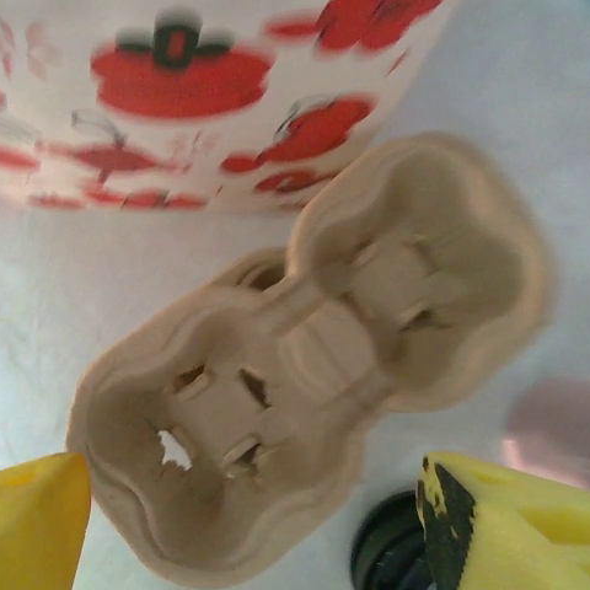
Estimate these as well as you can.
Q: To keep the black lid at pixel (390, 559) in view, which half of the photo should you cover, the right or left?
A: left
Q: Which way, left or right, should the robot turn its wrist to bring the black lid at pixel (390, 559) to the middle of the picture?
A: right
